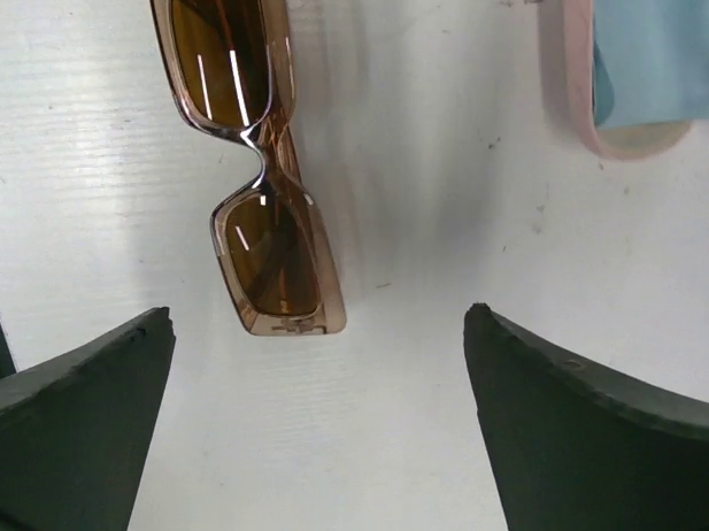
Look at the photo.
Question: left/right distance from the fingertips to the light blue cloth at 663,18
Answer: right 12.7 cm

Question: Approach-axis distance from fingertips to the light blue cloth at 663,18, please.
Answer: 9.2 cm

